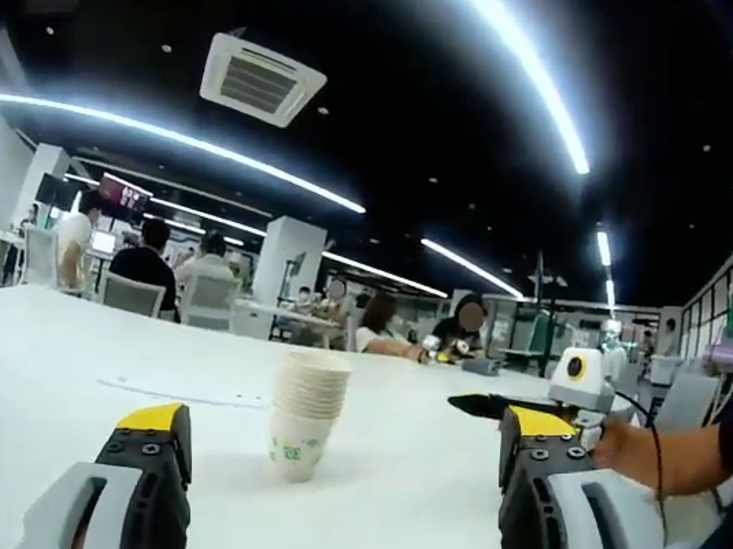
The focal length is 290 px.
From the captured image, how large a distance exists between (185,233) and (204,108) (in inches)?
151.82

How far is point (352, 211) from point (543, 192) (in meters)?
3.021

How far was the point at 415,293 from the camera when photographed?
5.504 meters

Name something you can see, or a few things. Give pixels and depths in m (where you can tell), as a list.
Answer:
- white tabletop (14, 389)
- cups (303, 412): 0.235 m

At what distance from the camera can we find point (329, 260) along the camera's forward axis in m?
5.921

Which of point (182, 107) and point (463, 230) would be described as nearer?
point (182, 107)

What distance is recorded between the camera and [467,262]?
542.4 centimetres

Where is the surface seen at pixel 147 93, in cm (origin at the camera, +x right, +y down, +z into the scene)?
(-242.9, -207.8, 209.0)

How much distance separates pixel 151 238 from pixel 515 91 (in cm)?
287.9

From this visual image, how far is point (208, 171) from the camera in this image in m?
4.313

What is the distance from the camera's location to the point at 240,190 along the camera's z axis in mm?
4958

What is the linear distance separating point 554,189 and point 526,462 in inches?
136.95

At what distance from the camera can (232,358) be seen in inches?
25.60

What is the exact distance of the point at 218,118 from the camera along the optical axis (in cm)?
266.5

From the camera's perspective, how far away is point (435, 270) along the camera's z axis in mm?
5643

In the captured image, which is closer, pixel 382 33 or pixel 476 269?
pixel 382 33

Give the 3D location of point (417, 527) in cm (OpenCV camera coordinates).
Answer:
(4.9, 22.6, 18.4)

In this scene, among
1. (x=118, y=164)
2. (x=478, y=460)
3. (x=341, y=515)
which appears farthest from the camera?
(x=118, y=164)
